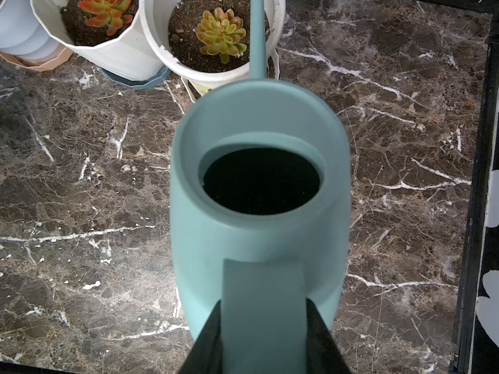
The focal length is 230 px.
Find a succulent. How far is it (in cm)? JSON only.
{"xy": [220, 31], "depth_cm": 28.6}
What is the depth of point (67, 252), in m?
0.385
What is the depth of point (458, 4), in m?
0.431
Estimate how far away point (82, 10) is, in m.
0.315
